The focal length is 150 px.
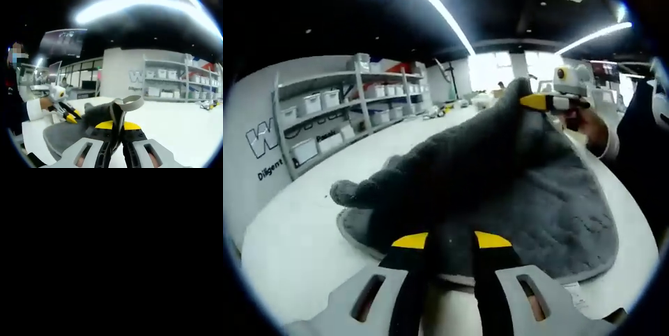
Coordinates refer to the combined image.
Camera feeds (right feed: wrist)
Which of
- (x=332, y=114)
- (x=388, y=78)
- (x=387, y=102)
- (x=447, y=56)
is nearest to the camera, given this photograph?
(x=332, y=114)

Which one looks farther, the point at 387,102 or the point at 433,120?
the point at 387,102

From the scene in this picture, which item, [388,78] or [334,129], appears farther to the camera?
[388,78]

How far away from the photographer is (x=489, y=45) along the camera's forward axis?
383.7 centimetres

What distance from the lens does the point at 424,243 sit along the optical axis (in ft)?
0.291

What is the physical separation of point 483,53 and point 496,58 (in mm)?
539

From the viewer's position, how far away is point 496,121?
0.613 feet

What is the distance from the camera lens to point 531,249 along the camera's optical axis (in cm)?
9.3

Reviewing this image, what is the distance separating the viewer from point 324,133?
1.857 meters

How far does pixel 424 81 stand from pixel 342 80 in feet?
10.376

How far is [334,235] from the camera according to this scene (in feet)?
0.499

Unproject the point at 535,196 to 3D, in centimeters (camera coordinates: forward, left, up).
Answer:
(14.9, -10.1, -3.5)

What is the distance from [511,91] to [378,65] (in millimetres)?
3310

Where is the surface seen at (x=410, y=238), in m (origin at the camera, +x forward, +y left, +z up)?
(0.095, 0.027, -0.051)

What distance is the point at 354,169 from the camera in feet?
1.287

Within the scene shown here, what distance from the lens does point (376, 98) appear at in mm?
2338

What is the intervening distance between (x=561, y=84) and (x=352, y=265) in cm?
43.8

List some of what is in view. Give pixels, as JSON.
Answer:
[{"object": "white table", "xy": [300, 231]}, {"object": "dark grey quilted towel", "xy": [529, 203]}]
